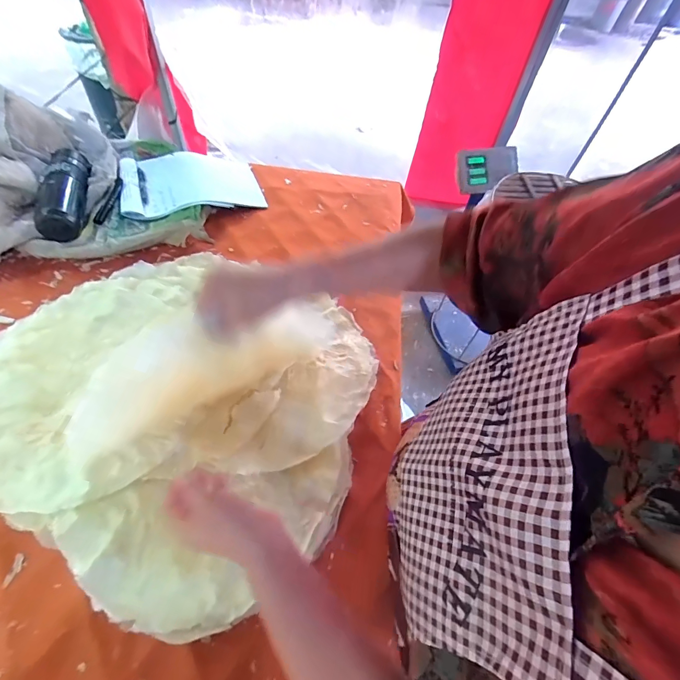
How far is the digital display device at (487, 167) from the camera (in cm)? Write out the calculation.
Edges: (456, 170), (518, 170)
Real span ~ 21.5 cm
Apparent span = 518 - 456 = 62 px
Focal length ~ 370 px
Distance from the camera = focal length * real span / apparent span = 370 * 21.5 / 62 = 128.3 cm
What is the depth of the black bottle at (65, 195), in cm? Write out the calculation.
Edges: (65, 148), (59, 243)
Real span ~ 19.5 cm
Apparent span = sqrt((65 - 59)**2 + (243 - 148)**2) = 95 px
Distance from the camera = focal length * real span / apparent span = 370 * 19.5 / 95 = 75.9 cm
